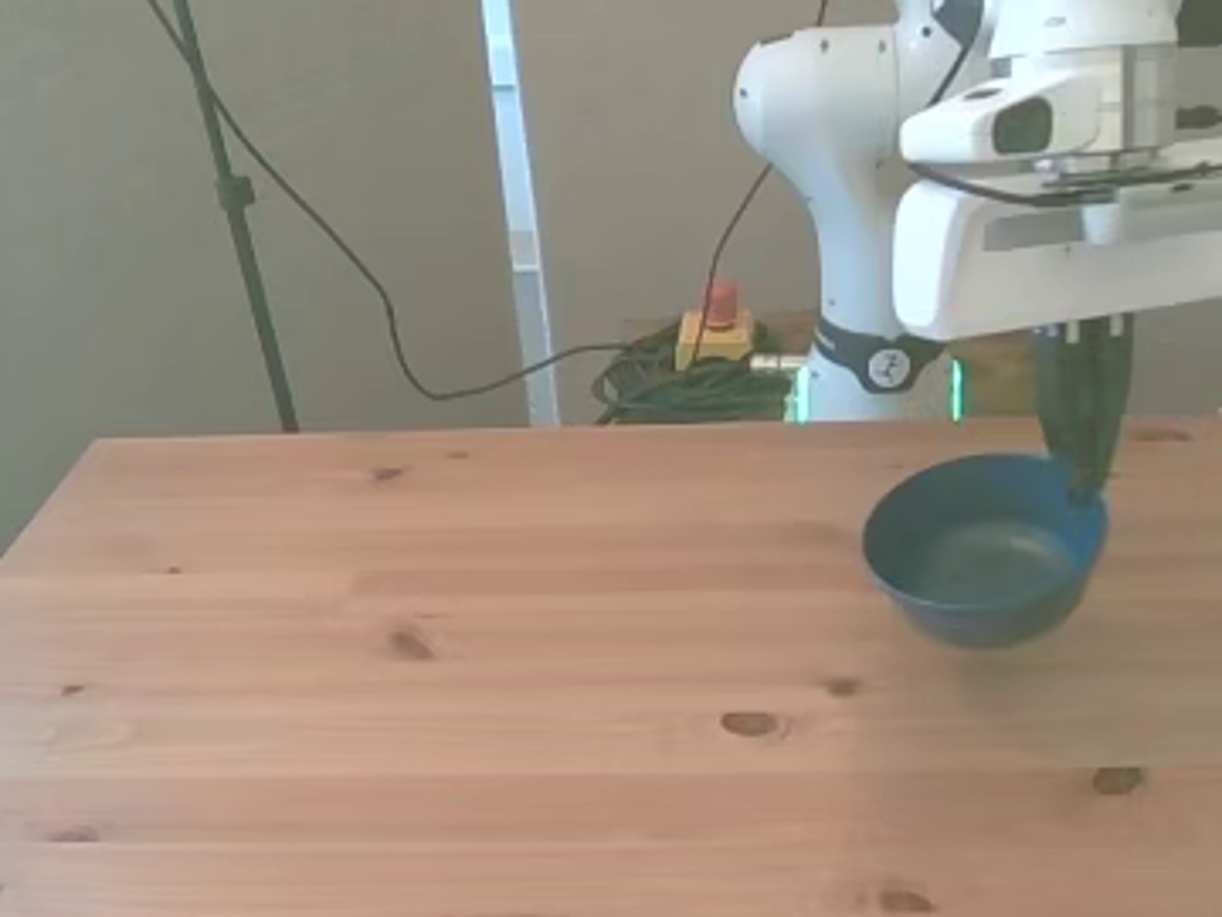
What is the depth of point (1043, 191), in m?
0.622
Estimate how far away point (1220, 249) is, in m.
0.682
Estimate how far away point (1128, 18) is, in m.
0.603
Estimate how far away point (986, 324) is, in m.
0.637
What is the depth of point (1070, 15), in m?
0.605
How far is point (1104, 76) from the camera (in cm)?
60.6
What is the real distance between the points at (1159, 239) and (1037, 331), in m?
0.074
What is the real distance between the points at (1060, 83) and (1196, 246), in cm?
12.4
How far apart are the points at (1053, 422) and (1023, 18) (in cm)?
19.9
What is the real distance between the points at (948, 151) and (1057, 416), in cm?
15.5
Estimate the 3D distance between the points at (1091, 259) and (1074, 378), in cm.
6.0
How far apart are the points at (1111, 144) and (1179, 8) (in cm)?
12.9
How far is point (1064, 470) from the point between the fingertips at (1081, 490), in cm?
1.6
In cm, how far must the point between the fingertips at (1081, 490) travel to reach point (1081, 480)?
1.7
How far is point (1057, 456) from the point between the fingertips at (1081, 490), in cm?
2.3
